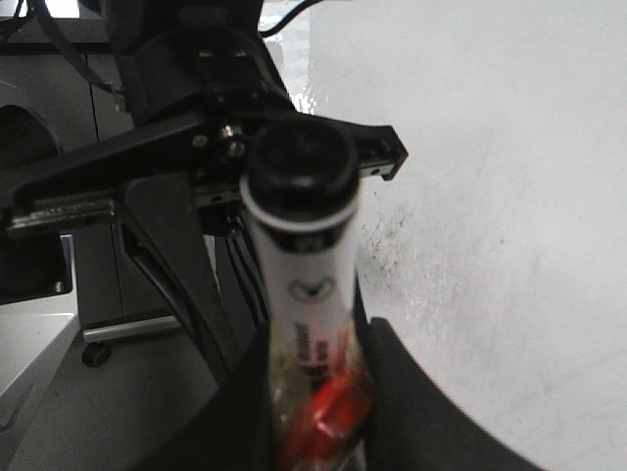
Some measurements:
> which of the surface at (460,330) and the surface at (305,390) does the camera see from farther away
Return JSON.
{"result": "surface at (460,330)"}
> In this photo, does the surface at (168,358) lie less than 60 in from the point the shot was taken from? Return JSON.
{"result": true}
> Quick check: how far is the surface at (232,90) from the surface at (168,358) (inches)? No need to be exact. Return JSON.
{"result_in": 49}
> The surface at (240,381) is how far from the camera (inches)? No need to be exact. Return JSON.
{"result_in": 3}
> Which lies at the greater depth: the surface at (232,90) or the surface at (327,144)? Return JSON.
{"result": "surface at (232,90)"}
> At what distance from the camera does the surface at (394,139) appear (inches)? No need to be exact. Return JSON.
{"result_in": 8}
> Tell me how far it is between the surface at (394,139) and the surface at (305,390). [inches] No need to be exact. Return JSON.
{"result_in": 5}
> Find the real distance, not the image one, between the surface at (240,381) and the surface at (460,330). [inches] No need to be exact. Return JSON.
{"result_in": 8}
